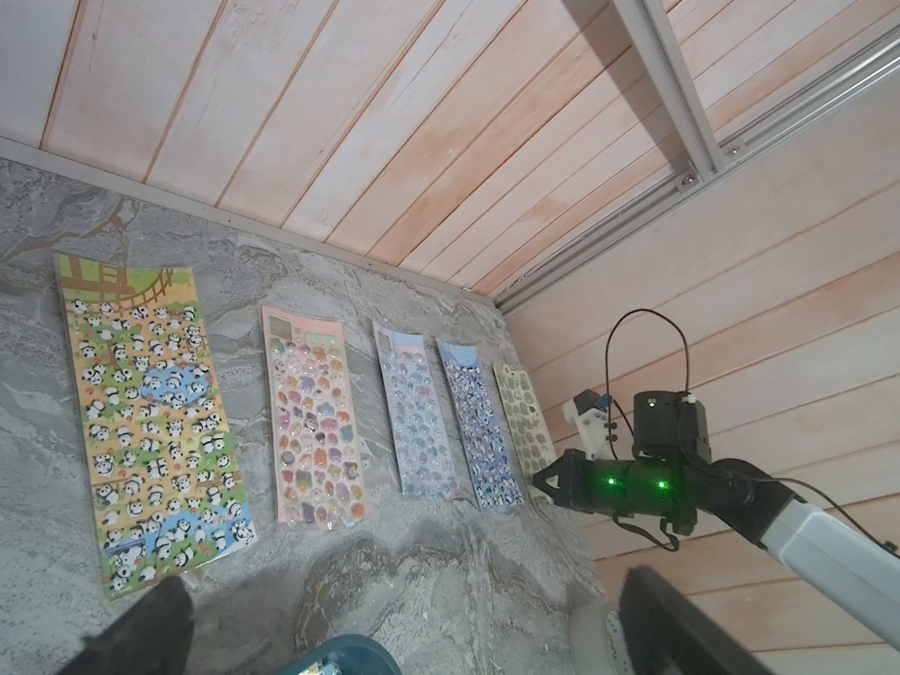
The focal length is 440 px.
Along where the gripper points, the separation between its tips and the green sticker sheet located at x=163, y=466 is 170mm.
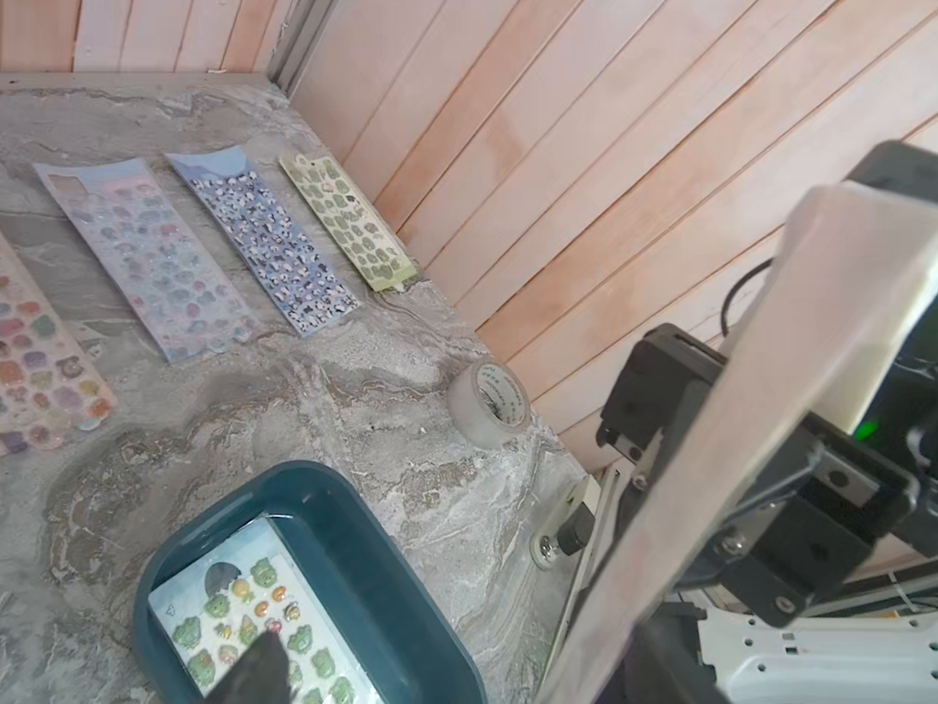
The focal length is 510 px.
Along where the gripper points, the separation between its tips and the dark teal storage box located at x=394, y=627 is 210mm.
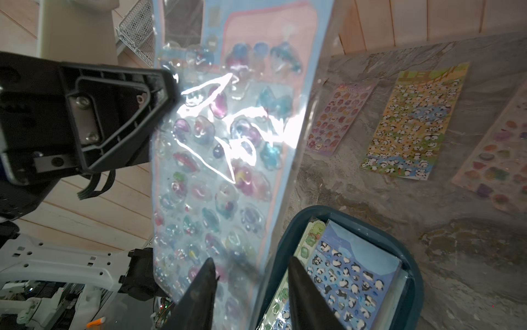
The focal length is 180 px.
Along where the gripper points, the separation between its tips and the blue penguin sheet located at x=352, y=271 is 104mm.
